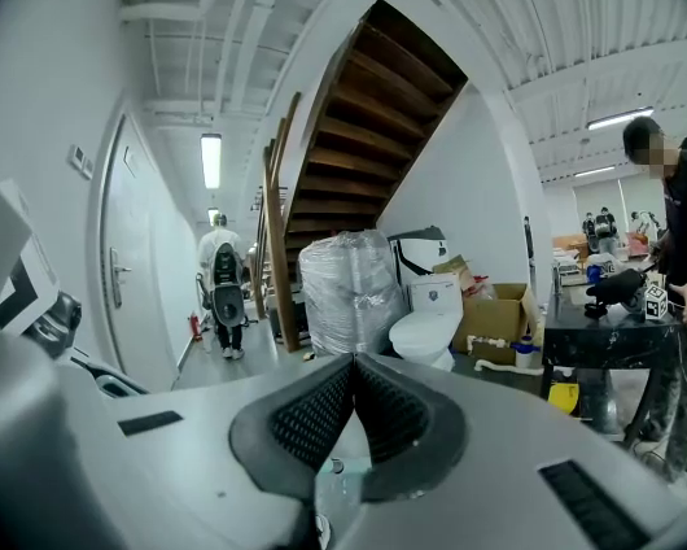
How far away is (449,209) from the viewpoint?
6.216 feet

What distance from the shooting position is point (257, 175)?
119.96 inches

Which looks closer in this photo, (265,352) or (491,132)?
(491,132)

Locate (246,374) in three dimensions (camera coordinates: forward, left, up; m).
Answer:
(1.796, 0.968, -1.011)

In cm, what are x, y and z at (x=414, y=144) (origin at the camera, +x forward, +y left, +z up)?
(198.5, -85.5, 157.0)

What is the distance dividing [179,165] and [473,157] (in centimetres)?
415.0

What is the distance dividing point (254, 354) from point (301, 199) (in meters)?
1.92

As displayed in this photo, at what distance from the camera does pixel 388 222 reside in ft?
8.55

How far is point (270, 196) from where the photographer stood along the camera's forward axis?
2064 millimetres

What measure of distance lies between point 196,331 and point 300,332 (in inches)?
84.31

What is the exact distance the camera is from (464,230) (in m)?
1.80

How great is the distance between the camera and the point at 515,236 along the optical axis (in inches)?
56.30

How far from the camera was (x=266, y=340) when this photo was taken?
268.1 cm

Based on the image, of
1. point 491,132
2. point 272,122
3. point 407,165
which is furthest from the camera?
point 407,165

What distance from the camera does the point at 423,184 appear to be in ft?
6.83

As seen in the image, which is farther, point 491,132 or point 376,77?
point 491,132

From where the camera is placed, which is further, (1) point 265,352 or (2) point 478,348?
(1) point 265,352

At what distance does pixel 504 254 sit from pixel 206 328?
492.9cm

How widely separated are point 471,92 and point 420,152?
91.9 centimetres

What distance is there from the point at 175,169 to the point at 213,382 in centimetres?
324.2

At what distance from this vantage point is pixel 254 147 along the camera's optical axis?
7.790 feet

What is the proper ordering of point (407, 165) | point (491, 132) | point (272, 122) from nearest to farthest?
point (491, 132) < point (272, 122) < point (407, 165)

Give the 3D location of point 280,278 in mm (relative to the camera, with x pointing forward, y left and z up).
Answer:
(2146, 700, -43)
